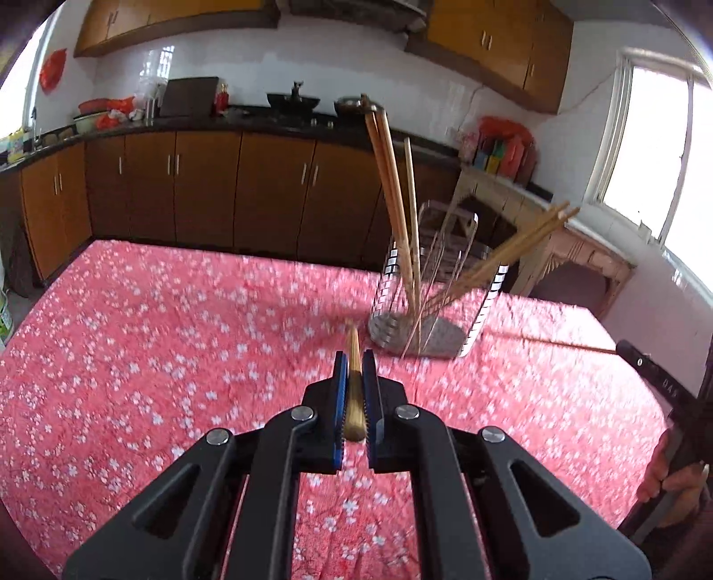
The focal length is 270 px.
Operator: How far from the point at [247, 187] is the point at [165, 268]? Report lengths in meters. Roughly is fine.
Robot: Approximately 1.1 metres
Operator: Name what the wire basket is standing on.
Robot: The table with the floral cover
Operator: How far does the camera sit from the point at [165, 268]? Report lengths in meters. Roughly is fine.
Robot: Approximately 0.3 metres
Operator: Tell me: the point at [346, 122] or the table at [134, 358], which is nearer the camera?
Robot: The table at [134, 358]
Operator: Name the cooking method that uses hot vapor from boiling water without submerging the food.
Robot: Steaming
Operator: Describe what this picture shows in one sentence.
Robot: A gripper holds a wooden chopstick-like stick above a table with a pink floral cover, with a wire basket of more sticks and a kitchen counter behind it.
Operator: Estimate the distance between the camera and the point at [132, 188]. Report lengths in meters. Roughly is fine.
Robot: Approximately 1.1 metres
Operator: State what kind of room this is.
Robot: It is a kitchen with brown cabinets and a dark countertop.
